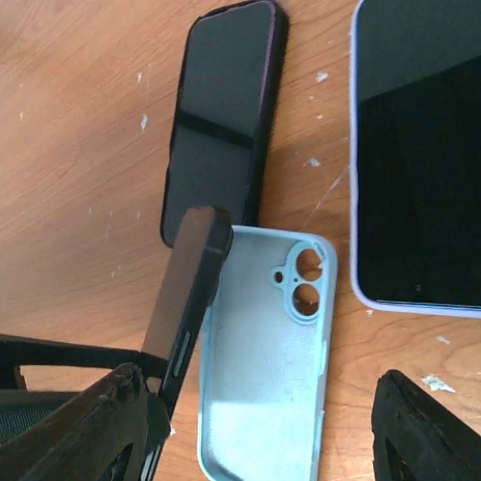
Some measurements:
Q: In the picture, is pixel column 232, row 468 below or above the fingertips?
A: Below
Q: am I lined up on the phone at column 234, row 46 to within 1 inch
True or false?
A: False
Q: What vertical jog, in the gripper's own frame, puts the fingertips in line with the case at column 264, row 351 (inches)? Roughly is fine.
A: 3 down
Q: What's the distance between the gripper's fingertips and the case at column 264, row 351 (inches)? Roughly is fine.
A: 5
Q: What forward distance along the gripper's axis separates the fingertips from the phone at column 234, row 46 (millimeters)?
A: 197
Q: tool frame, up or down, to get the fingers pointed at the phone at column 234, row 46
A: up
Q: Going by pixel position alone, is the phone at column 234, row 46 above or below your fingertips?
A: Above
